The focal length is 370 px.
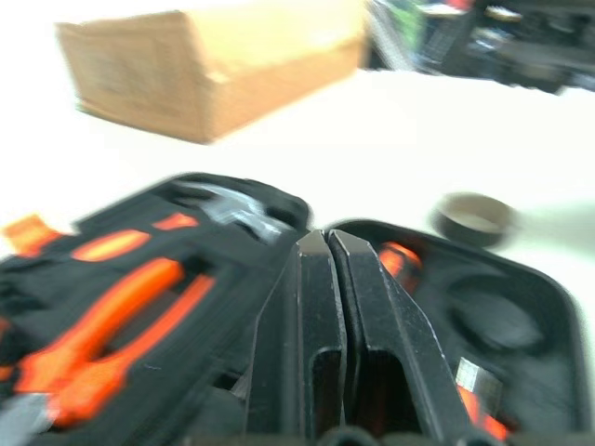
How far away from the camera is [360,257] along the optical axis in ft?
0.244

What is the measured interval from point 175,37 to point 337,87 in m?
0.324

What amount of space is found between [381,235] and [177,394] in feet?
0.468

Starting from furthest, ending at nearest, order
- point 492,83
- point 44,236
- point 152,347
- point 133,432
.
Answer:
point 492,83
point 44,236
point 152,347
point 133,432

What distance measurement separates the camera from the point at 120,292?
175mm

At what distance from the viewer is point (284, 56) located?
0.490 metres

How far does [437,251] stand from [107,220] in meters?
0.214

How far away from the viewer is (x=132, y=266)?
198 millimetres

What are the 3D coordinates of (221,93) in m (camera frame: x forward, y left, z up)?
(0.413, 0.087, 0.148)

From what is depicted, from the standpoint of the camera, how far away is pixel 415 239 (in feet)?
0.708

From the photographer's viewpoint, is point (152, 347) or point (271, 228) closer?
point (152, 347)

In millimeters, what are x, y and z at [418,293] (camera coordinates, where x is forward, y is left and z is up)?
(185, -61, -35)

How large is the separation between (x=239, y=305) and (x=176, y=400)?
0.050 m

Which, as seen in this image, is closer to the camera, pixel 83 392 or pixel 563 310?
pixel 83 392

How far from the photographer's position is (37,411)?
0.132 m

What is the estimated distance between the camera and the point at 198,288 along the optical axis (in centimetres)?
18.8

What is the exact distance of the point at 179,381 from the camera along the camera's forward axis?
0.463ft

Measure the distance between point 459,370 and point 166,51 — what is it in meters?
0.396

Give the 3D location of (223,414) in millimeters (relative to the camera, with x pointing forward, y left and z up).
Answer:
(132, 27, -69)

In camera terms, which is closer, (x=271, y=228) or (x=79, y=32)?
(x=271, y=228)

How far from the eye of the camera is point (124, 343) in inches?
6.39

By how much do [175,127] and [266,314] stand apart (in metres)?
0.417

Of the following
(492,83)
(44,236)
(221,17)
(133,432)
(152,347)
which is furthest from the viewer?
(492,83)
